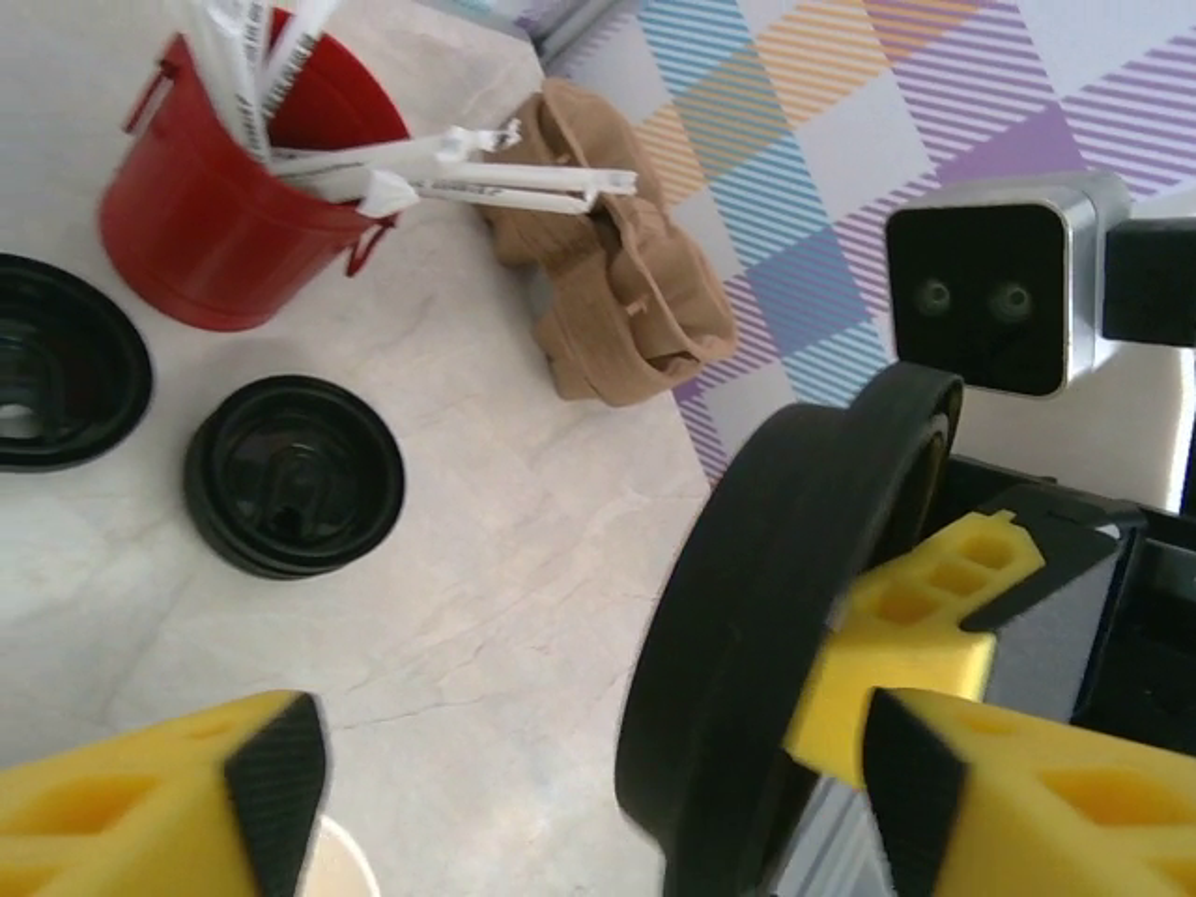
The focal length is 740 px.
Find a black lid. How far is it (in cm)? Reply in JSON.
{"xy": [292, 481], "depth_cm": 32.9}
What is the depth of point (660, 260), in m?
0.512
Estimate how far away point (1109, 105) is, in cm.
50.2
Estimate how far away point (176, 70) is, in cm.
27.2
